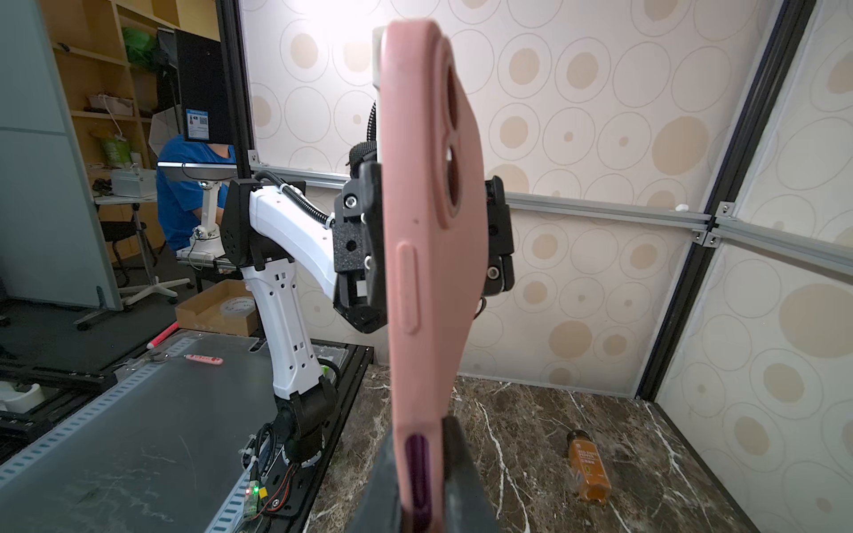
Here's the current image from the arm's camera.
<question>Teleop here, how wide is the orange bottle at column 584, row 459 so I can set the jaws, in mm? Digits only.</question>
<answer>55</answer>
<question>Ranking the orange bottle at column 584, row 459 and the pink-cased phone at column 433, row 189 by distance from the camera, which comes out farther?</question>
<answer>orange bottle</answer>
